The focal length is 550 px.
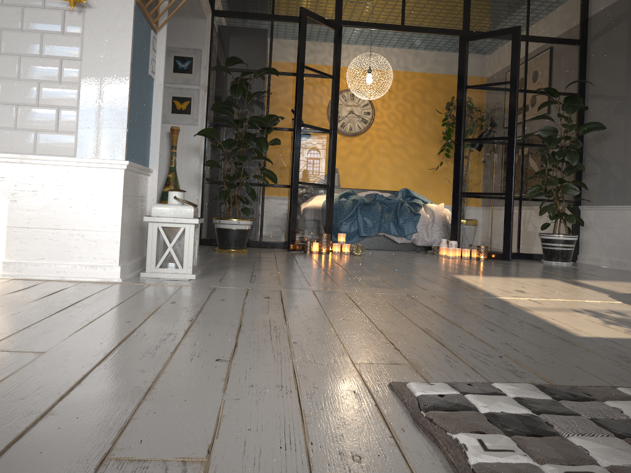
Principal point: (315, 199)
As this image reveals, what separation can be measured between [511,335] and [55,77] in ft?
7.67

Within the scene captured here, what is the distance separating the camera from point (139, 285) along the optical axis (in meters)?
2.60

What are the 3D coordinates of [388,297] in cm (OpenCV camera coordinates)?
(35, 47, 261)

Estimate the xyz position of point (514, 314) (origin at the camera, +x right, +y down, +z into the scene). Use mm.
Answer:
(846, 489, 2314)

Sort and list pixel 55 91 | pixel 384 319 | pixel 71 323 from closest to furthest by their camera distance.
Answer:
pixel 71 323 → pixel 384 319 → pixel 55 91

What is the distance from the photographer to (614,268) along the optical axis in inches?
202

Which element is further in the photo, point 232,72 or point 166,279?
point 232,72

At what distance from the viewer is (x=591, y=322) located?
2.22 m

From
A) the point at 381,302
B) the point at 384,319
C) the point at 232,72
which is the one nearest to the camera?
the point at 384,319

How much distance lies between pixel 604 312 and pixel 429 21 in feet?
13.2

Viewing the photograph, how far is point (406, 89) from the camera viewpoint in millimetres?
8398

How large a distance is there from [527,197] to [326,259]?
2154mm

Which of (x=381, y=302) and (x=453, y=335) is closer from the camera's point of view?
(x=453, y=335)

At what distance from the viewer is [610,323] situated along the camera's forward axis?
2.22m

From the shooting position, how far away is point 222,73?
5515mm

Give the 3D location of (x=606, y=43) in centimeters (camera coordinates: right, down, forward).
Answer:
(294, -158, 551)

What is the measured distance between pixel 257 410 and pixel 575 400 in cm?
68

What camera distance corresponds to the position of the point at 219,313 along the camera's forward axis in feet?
6.65

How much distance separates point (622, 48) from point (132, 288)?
5047 mm

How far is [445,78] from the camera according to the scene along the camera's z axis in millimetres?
8453

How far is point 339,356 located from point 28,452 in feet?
2.68

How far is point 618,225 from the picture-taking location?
5.18m

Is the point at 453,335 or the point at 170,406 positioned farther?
the point at 453,335
